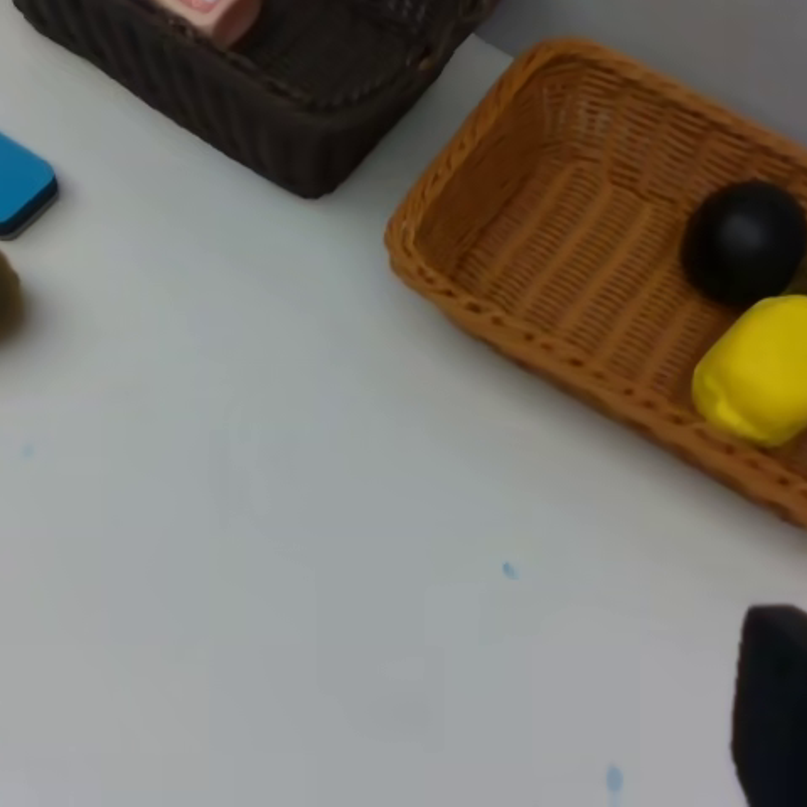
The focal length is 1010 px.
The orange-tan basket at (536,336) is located 380 mm from the end effector's fingertips.
